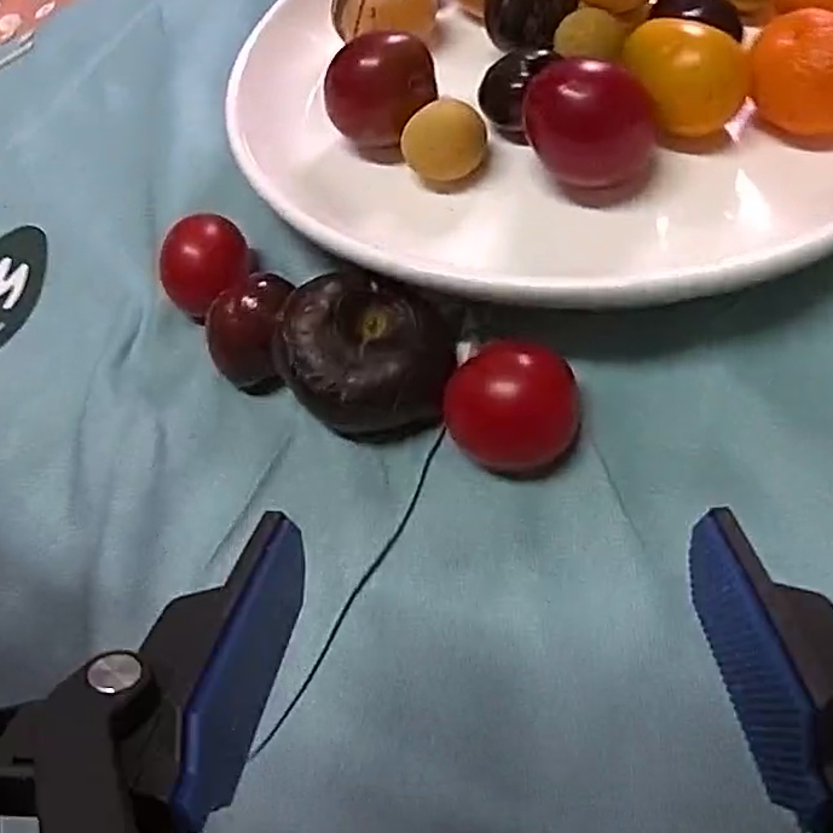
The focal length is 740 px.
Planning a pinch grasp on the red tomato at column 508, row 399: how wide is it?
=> Best guess: 3.1 centimetres.
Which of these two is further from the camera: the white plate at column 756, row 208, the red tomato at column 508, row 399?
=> The white plate is further.
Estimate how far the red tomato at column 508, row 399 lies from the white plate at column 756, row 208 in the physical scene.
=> About 10.3 centimetres apart.
